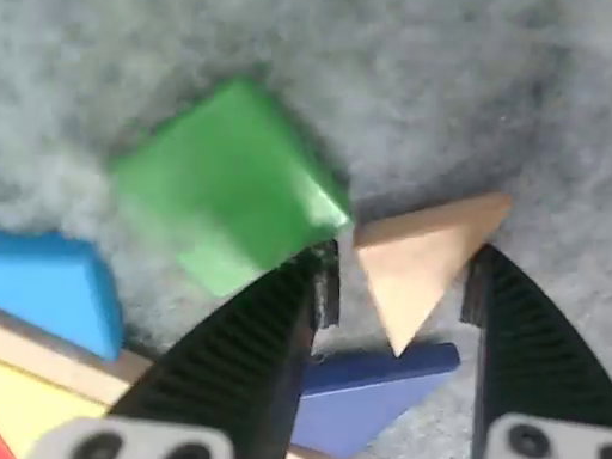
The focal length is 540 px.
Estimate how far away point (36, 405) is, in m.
0.133
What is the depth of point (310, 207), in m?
0.105
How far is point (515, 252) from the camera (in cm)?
12.5
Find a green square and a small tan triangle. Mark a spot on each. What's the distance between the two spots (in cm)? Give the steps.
Green square: at (230, 185), depth ~ 10.3 cm
Small tan triangle: at (417, 257), depth ~ 11.3 cm
Offset in the image plane ~ 4.0 cm
Depth offset = 11.3 - 10.3 = 1.0 cm
Distance = sqrt(offset in the image plane**2 + depth offset**2) = sqrt(4.0**2 + 1.0**2) = 4.1 cm
